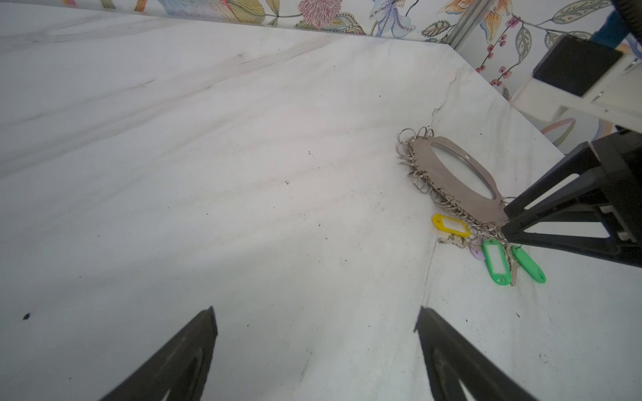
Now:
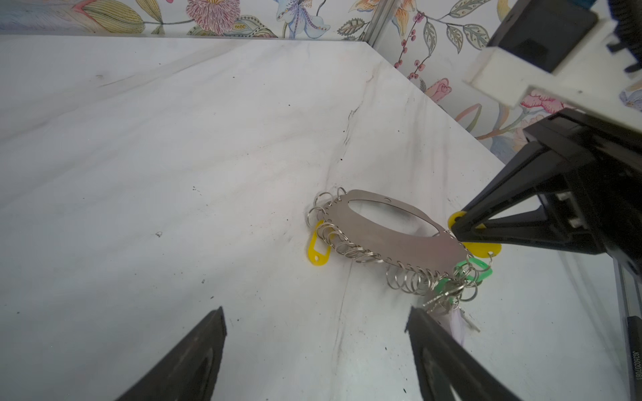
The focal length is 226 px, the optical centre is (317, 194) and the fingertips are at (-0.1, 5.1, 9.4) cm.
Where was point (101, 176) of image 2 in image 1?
[244, 133]
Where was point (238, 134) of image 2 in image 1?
[340, 115]
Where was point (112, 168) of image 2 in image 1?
[251, 128]
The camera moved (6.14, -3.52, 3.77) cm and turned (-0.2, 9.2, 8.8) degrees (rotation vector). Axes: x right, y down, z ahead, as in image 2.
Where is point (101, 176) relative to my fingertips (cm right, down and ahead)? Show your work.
In image 1: (244, 133)
Lens distortion: small
Corrected for the turn = (244, 133) rotated by (0.2, -9.2, -8.8) degrees = (192, 143)
Disparity in x = 192 - 101 = 91 px
Pixels from centre = 192 - 317 = -125 px
Depth = (focal length * move right - pixels from centre * move ahead) / disparity = (226 * 6.14 - (-125) * 3.77) / 91 = (1387.64 - (-471.25)) / 91 = 1858.89 / 91 = 20.4 cm
Right of the camera ~ -19.6 cm
Down from the camera ~ -1.5 cm
Offset = (right, down, depth) - fingertips = (-19.6, -1.5, 20.4) - (-0.1, 5.1, 9.4) = (-19.5, -6.6, 11.0) cm
If I closed now, would that point be between the fingertips? no
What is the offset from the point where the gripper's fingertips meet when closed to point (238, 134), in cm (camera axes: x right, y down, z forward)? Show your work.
In image 1: (340, 115)
Lens distortion: small
Corrected for the turn = (340, 115) rotated by (0.2, -9.2, -8.8) degrees = (291, 114)
Disparity in x = 291 - 238 = 53 px
Pixels from centre = 291 - 317 = -26 px
Depth = (focal length * move right - pixels from centre * move ahead) / disparity = (226 * 6.14 - (-26) * 3.77) / 53 = (1387.64 - (-98.02)) / 53 = 1485.66 / 53 = 28.0 cm
Right of the camera ~ -9.8 cm
Down from the camera ~ -7.0 cm
Offset = (right, down, depth) - fingertips = (-9.8, -7.0, 28.0) - (-0.1, 5.1, 9.4) = (-9.7, -12.1, 18.6) cm
If I closed now, would that point be between the fingertips? no
